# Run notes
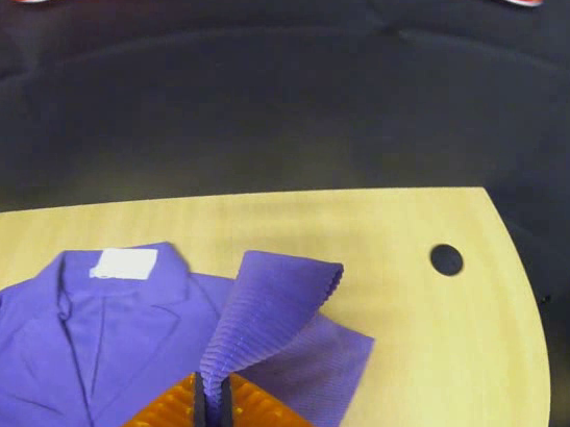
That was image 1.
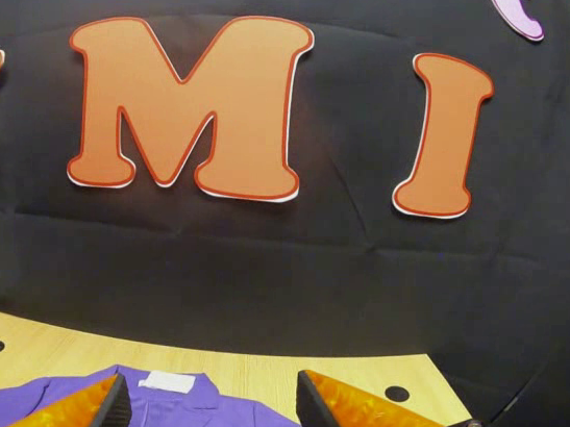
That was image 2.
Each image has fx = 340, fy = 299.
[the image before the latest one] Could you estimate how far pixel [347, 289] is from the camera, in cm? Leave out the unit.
39.8
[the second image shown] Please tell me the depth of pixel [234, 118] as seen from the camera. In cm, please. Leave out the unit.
44.5
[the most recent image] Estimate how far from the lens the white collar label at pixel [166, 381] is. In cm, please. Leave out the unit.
48.3
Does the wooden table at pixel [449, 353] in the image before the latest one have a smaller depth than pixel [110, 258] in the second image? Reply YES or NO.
YES.
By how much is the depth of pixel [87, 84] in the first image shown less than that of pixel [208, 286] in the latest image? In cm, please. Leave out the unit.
29.9
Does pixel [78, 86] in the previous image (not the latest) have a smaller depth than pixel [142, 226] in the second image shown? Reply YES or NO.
YES.
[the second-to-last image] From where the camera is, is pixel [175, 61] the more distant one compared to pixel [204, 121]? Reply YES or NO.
NO.
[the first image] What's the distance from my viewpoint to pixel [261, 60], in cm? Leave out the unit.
27.9
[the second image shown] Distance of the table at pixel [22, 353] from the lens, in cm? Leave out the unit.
45.9
